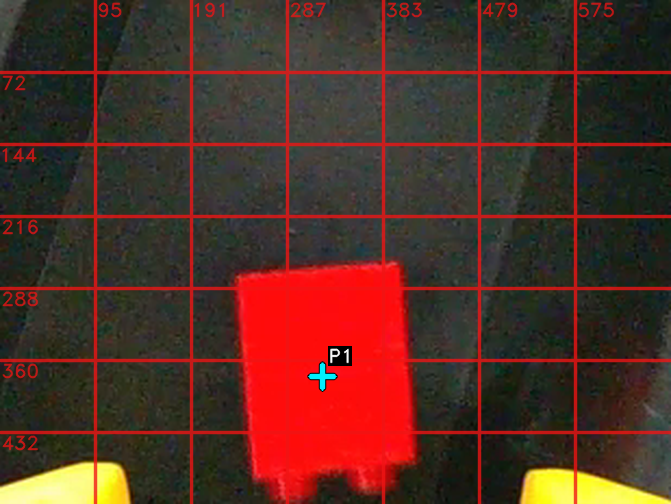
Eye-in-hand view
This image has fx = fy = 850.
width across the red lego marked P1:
3.2 cm
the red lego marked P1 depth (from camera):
16.0 cm
